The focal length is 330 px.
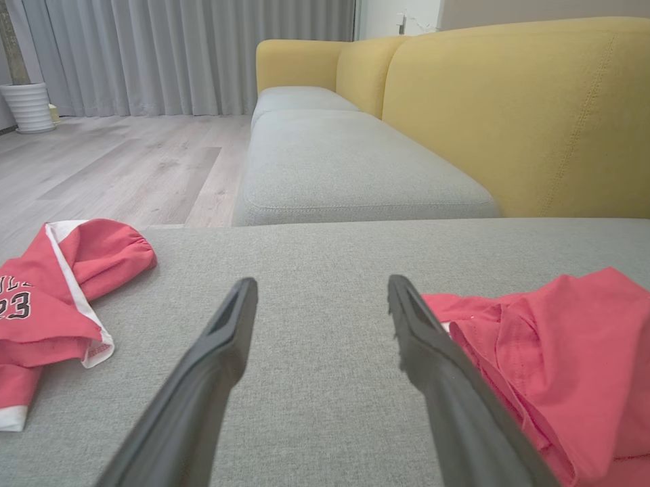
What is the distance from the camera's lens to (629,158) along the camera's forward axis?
2.015 feet

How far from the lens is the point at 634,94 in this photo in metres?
0.561

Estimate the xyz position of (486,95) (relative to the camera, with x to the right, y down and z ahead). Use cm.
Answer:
(39.9, -36.6, 82.8)

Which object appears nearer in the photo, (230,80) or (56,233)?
(56,233)

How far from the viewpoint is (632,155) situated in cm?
61.1

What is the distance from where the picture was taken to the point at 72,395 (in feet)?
0.736

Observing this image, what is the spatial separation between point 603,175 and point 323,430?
0.723 m

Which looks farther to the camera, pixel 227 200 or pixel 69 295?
pixel 227 200

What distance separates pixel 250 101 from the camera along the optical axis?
3.550m

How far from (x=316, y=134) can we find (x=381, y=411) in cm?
92.4

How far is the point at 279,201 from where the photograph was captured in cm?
64.4

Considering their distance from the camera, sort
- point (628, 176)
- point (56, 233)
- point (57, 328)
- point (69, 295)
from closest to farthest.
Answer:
point (57, 328)
point (69, 295)
point (56, 233)
point (628, 176)

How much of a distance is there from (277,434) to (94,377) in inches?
5.85

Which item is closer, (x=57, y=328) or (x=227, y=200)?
(x=57, y=328)

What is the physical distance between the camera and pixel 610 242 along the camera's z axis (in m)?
0.446

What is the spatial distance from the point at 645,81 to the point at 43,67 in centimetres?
440.4

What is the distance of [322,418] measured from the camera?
8.48 inches

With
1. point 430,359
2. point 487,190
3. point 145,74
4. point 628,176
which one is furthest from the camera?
point 145,74

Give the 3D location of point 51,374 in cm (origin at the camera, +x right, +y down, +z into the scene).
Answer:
(-20.9, 10.0, 23.8)

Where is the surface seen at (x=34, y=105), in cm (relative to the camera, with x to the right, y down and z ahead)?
(-237.0, -112.8, 260.9)

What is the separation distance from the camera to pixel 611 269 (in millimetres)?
297

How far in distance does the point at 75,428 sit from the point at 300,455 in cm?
15.0

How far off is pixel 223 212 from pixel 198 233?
0.984m
